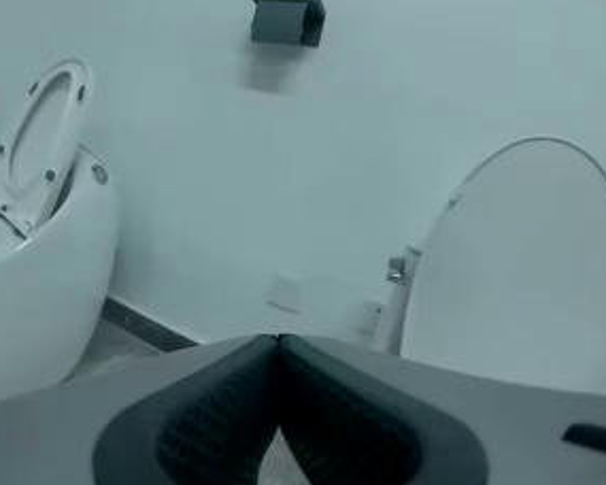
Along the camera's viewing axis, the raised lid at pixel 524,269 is 0.46 m out.
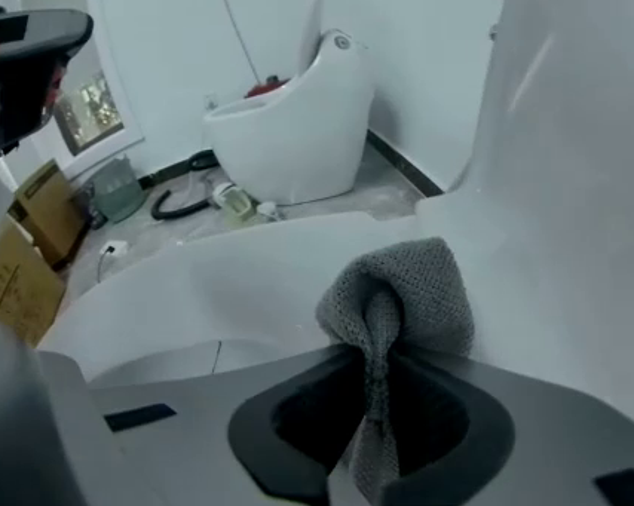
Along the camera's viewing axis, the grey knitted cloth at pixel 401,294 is 0.09 m out.
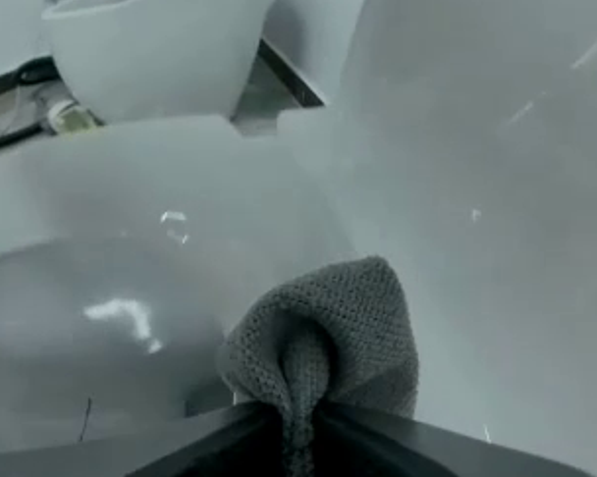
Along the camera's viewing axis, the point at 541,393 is 0.12 m out.
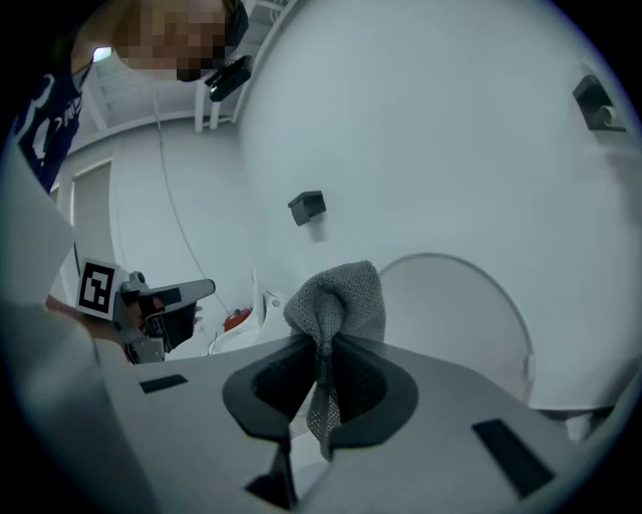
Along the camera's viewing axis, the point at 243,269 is 1.61 m out.
